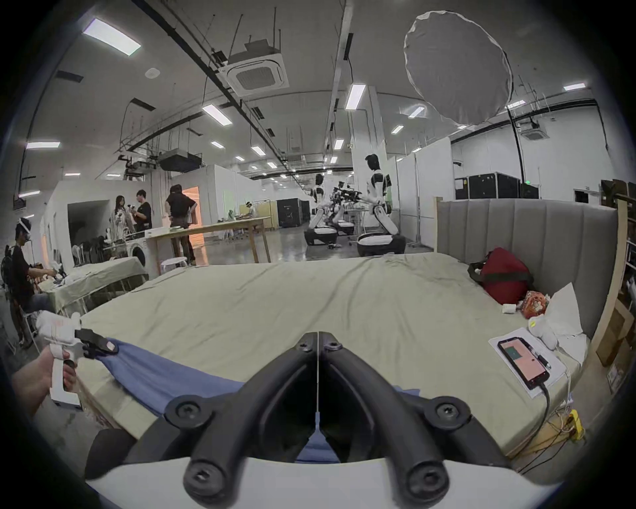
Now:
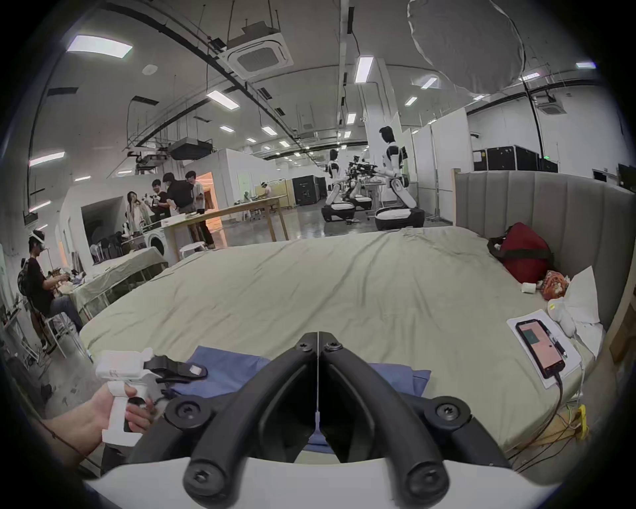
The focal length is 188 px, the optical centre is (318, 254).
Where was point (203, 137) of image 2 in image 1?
[194, 151]
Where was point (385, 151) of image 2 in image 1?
[370, 179]
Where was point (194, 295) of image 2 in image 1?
[177, 312]
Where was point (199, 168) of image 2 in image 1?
[186, 182]
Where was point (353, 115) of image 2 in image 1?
[340, 141]
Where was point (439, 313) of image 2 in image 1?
[422, 336]
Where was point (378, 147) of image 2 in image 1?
[363, 174]
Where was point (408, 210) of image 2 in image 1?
[390, 236]
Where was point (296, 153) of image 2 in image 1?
[282, 175]
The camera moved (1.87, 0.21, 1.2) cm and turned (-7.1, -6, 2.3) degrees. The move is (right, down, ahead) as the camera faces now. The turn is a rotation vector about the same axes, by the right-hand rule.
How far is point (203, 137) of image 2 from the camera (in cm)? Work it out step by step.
Match in image 1: (194, 151)
Lens distortion: too large to triangulate
Depth by eye ≈ 597.3 cm
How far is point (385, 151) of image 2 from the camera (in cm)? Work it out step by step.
Match in image 1: (370, 179)
Lens distortion: too large to triangulate
Depth by eye ≈ 221.0 cm
